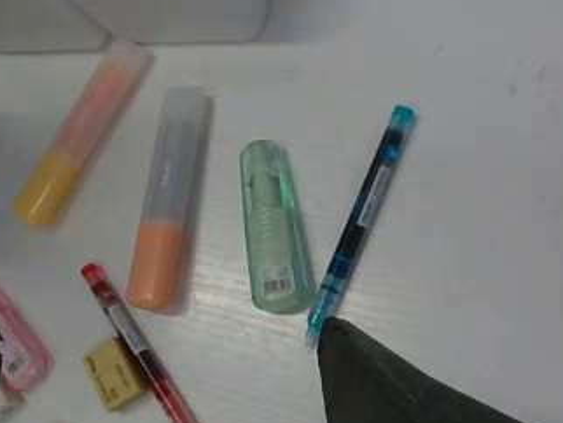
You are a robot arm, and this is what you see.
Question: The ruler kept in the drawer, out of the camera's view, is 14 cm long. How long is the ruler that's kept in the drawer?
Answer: The ruler in the drawer is 14 cm long.

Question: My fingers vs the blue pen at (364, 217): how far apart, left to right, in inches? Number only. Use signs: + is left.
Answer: -3.4

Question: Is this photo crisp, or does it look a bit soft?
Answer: It looks a bit soft, with fine details such as the label print blurred.

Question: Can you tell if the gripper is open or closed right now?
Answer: No, only one dark shape that may be part of the gripper shows at the bottom edge, so I can't tell whether it is open or closed.

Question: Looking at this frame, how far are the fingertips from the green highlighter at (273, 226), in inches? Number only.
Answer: 7.3

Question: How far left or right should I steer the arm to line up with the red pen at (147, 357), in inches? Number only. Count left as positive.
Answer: +0.5

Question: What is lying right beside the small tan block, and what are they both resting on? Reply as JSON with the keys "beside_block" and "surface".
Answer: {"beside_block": "red pen", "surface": "white tabletop"}

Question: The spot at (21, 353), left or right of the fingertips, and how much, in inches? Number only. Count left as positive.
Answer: +3.2

